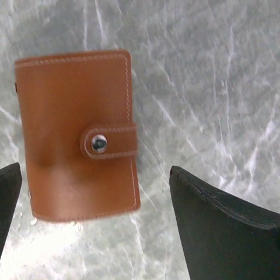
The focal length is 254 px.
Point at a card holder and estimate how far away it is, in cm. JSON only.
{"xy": [76, 134], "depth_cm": 14.9}
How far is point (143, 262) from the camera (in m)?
0.206
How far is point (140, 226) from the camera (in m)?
0.199
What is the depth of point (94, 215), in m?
0.162
